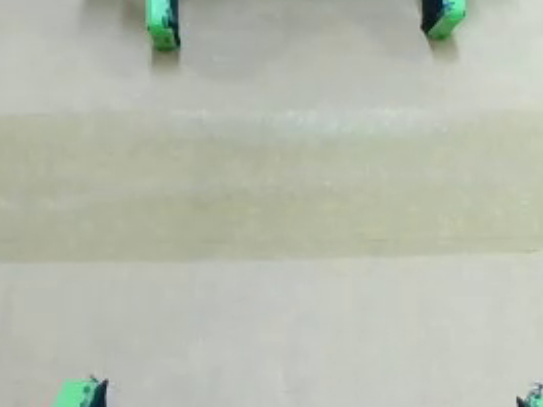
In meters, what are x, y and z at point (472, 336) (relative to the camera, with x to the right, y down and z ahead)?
(0.047, 0.031, 0.168)

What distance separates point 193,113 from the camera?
219mm

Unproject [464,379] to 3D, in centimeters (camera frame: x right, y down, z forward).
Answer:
(4.4, 4.0, 16.1)

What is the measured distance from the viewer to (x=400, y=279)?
179mm

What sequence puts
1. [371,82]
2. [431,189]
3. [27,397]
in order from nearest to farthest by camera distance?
[27,397] → [431,189] → [371,82]

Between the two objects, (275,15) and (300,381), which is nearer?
(300,381)

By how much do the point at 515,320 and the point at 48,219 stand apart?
0.403 feet

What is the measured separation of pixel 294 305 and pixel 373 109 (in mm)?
73

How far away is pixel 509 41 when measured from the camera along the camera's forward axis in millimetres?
240

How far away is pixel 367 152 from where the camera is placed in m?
0.208

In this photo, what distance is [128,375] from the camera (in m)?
0.164

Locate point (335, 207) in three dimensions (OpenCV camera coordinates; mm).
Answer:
(17, 1, 195)

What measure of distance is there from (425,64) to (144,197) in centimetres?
10.0

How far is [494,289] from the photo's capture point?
177 millimetres

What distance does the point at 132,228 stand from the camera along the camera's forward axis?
192 millimetres

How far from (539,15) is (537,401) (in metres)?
0.168

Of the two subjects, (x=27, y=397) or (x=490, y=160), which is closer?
(x=27, y=397)

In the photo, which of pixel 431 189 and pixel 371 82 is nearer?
pixel 431 189

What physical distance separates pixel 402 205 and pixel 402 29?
7.8cm

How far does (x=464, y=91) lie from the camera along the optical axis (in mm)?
224

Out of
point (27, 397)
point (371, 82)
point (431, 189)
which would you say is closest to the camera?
point (27, 397)

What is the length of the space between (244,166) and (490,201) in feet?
0.222

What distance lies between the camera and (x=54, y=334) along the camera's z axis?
0.171 m
